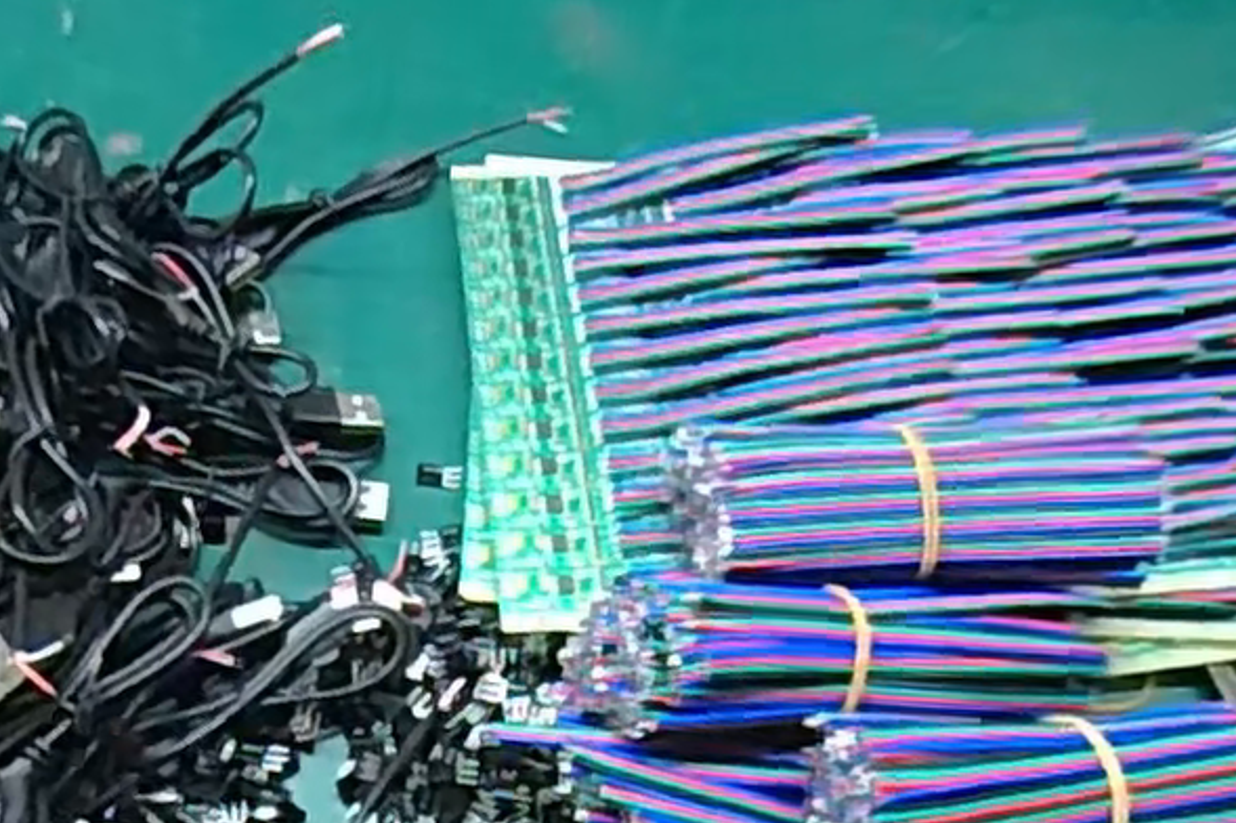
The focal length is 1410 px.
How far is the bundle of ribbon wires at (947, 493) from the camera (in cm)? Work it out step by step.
Edges: (671, 502), (1169, 502)
Real span ≈ 11.7 cm
Span in pixels = 1169 - 671 = 498 px
Depth = focal length × real span / span in pixels = 1410 × 11.7 / 498 = 33.1 cm
